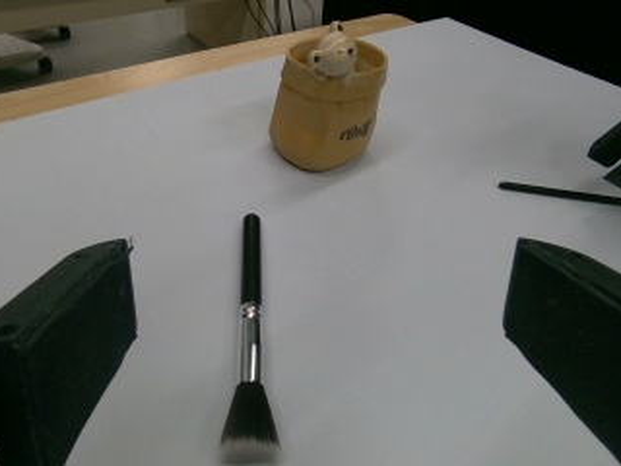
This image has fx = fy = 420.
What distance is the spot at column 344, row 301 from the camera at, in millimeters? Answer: about 246 millimeters
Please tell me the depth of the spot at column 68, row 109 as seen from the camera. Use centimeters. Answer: about 35.4 centimeters
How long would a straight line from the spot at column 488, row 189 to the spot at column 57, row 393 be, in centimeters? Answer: about 33.9 centimeters
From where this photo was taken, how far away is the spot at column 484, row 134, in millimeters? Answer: about 407 millimeters
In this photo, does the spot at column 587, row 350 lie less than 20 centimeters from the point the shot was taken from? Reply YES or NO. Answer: YES
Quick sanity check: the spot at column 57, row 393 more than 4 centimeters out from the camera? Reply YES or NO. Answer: YES
